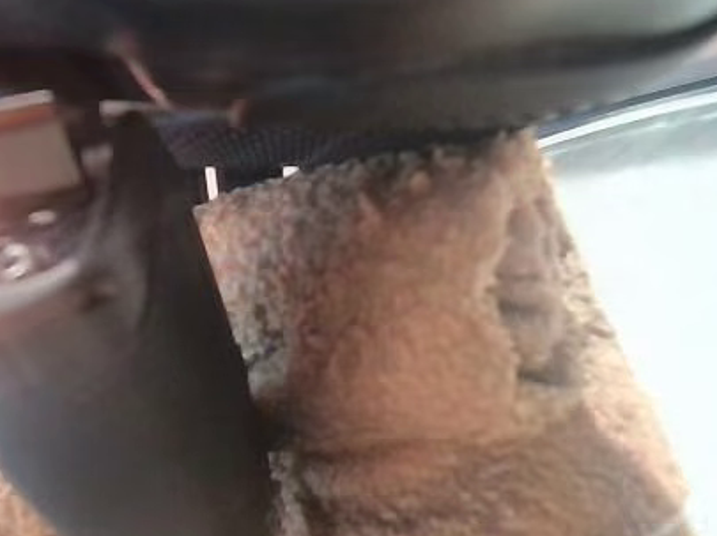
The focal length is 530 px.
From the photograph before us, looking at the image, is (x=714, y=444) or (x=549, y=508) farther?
(x=714, y=444)

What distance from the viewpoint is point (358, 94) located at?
0.060 m

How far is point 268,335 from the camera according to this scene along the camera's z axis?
7.9cm

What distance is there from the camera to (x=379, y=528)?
74mm

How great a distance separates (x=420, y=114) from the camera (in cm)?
6.5

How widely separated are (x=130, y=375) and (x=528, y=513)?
58 mm

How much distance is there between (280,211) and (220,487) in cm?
4.1

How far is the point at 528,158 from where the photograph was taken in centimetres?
7.9

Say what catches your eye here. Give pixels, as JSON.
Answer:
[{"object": "cloth", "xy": [424, 405]}]

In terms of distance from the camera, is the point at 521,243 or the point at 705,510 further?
the point at 705,510

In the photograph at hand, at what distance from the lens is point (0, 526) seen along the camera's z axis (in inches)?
3.75

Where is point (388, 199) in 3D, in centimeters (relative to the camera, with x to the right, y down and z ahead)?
(0.4, -0.9, 7.6)

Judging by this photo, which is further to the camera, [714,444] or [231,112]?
[714,444]

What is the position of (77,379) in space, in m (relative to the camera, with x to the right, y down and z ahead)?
(-0.031, 0.012, 0.055)

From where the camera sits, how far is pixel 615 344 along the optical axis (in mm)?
100

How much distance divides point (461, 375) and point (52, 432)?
0.184ft

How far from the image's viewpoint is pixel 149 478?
6.6 cm

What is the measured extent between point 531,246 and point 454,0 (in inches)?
1.64
